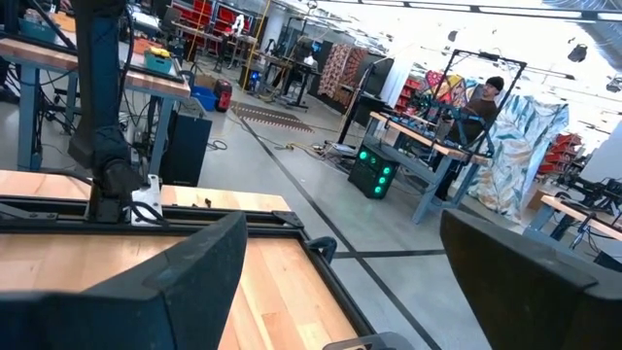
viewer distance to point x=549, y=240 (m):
2.47
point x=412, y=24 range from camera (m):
5.03
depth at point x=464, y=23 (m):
4.69
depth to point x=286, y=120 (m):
5.23
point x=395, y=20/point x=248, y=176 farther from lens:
point x=395, y=20
